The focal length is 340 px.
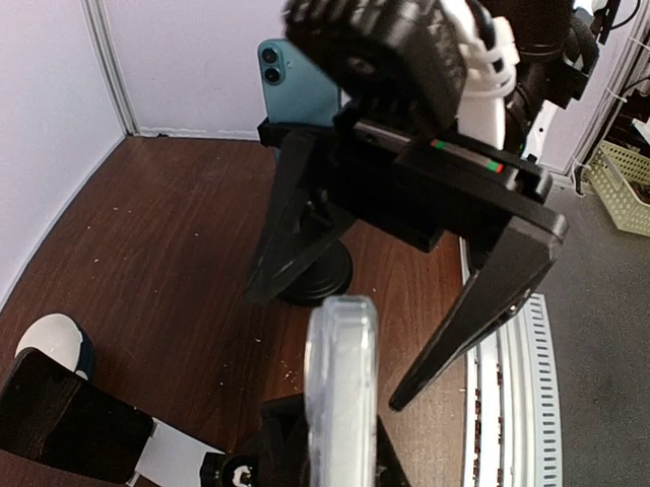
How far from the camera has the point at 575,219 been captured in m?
0.53

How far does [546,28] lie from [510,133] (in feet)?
0.17

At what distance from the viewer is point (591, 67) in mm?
159

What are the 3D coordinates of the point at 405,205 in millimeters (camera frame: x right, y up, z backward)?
(34, 23, -158)

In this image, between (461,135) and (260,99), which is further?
(260,99)

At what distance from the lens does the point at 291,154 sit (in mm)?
151

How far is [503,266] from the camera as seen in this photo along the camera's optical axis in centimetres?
10.2

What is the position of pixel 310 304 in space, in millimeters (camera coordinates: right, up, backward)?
(-29, -62, -414)

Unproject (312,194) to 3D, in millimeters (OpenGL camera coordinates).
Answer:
(-11, 30, -167)

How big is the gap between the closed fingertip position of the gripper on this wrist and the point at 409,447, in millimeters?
278

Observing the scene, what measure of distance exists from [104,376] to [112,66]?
2.093ft

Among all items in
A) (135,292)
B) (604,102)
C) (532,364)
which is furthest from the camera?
(604,102)

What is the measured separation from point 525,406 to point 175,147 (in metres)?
0.73

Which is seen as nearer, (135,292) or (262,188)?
(135,292)

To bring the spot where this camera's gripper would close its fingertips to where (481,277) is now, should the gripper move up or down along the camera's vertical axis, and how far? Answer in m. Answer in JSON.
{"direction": "up", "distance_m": 0.045}

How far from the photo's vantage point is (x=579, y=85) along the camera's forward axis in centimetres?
15.7

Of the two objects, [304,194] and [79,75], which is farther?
[79,75]

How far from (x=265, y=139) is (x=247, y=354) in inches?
9.31

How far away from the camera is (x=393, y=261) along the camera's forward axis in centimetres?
46.3

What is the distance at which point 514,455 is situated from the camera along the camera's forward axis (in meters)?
0.30

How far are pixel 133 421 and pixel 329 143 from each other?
26.1 cm

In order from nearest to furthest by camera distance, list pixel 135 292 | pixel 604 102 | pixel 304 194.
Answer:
pixel 304 194 → pixel 135 292 → pixel 604 102

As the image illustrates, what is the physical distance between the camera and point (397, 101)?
0.267ft

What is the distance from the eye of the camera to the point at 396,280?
0.44 meters

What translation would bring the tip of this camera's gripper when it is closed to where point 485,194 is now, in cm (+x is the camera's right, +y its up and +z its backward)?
(5.2, 7.4, -1.7)

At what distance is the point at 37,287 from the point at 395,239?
578mm

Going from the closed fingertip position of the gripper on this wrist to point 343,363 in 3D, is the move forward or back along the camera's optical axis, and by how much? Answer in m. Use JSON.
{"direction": "back", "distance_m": 0.034}
